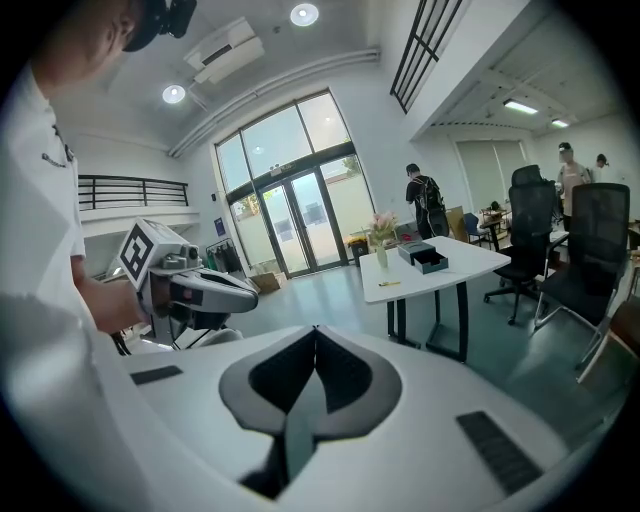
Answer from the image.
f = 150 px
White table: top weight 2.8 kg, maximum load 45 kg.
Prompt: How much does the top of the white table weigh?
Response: The top of the white table weighs 2.8 kg.

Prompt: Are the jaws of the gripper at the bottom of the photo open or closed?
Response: Their tips are together, so closed.

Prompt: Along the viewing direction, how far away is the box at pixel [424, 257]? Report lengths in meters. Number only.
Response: 0.71

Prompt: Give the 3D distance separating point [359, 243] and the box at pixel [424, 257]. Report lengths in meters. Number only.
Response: 2.49

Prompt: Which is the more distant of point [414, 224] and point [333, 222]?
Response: point [333, 222]

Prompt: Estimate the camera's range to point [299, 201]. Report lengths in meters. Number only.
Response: 3.54

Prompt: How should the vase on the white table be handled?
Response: Grip it gently and keep it upright.

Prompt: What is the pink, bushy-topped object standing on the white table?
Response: It is a bunch of flowers in a vase.

